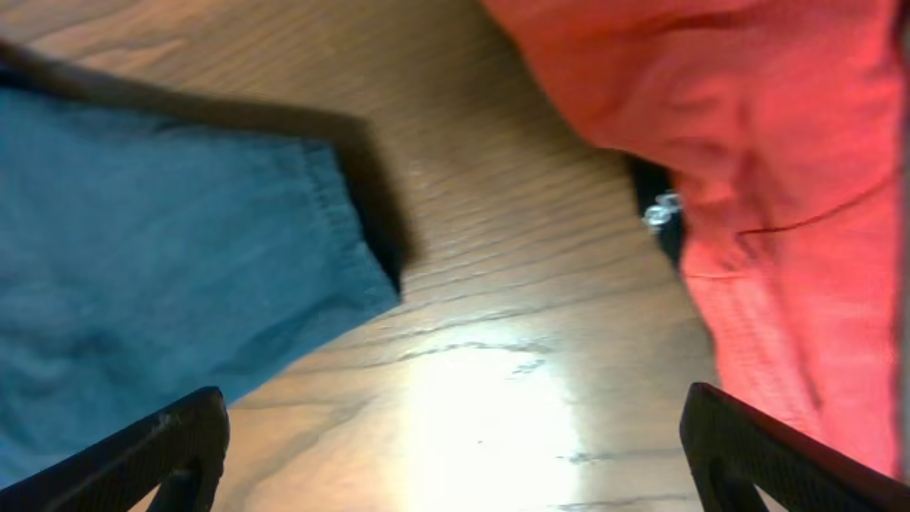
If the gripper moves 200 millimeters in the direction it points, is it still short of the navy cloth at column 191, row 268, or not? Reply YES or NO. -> NO
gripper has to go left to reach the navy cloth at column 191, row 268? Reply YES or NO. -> YES
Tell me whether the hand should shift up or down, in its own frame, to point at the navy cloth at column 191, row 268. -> down
